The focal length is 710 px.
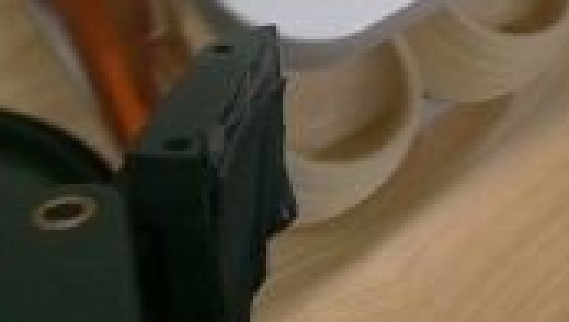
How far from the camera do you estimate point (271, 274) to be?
289 millimetres

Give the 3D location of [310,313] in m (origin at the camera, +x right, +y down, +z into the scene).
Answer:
(0.011, 0.058, 0.286)

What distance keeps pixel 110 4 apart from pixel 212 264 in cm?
17.7

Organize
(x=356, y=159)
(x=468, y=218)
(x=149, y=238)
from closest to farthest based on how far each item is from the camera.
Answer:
(x=149, y=238) → (x=356, y=159) → (x=468, y=218)

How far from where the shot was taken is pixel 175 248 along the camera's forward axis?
0.079 metres

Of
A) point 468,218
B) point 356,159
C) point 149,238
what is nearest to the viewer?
point 149,238

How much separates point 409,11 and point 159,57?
11.8 cm

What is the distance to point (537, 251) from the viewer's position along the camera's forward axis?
311 mm

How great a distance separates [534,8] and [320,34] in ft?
0.650

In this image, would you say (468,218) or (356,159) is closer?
(356,159)

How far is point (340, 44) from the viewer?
0.453 feet

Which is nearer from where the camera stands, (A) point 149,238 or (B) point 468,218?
(A) point 149,238

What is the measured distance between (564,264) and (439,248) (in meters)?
0.060

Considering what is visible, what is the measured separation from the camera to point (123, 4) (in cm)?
23.5

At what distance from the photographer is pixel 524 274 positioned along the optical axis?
30.7 cm

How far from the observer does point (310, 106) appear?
264 millimetres

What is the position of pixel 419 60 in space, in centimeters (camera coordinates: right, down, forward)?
(5.6, -4.1, 28.7)

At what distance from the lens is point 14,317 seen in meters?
0.063

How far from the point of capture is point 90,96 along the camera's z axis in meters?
0.297

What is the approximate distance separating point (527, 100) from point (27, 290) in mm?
311

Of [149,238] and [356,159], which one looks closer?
[149,238]

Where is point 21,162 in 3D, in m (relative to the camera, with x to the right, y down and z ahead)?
(-0.091, -0.001, 0.269)
